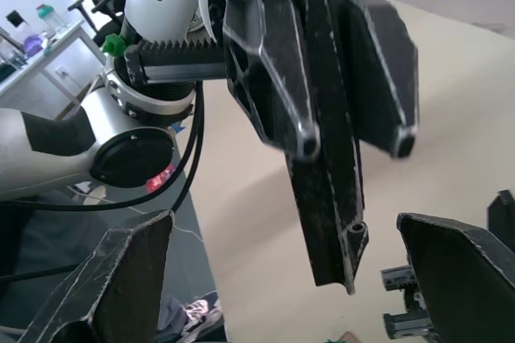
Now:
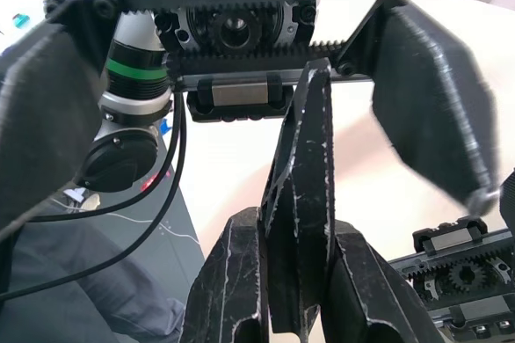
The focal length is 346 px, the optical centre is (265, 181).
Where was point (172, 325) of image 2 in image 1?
[167, 321]
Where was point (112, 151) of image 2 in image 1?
[128, 148]
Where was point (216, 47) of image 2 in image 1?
moved
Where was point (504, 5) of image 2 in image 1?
[511, 36]
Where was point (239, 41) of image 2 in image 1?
moved
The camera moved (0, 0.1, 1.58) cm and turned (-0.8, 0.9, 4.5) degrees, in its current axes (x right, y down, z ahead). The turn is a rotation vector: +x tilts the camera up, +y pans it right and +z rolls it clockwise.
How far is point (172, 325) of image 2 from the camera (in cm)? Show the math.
Same point in image 1: (167, 321)
Lens distortion: small
Corrected for the turn = (167, 321) rotated by (0.8, -0.9, -4.5) degrees = (173, 323)
Shift in y = 323 - 325 = -2 px, too small to triangulate
Estimated depth ≈ 91.9 cm
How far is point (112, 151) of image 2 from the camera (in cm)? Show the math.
Same point in image 1: (128, 148)
Lens distortion: small
Corrected for the turn = (128, 148) rotated by (0.8, -0.9, -4.5) degrees = (119, 154)
Shift in x = 119 - 112 = 7 px, too small to triangulate
Estimated depth ≈ 24.1 cm
